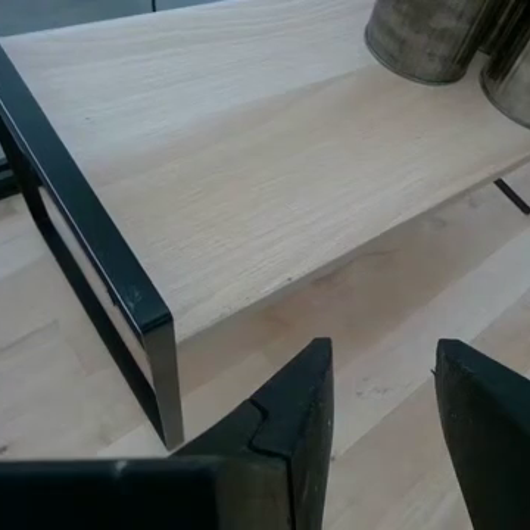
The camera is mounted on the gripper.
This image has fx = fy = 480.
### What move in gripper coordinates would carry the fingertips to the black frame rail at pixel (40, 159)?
12.0 cm to the left, then 3.4 cm up, then 8.2 cm forward

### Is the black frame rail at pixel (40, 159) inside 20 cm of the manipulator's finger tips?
Yes

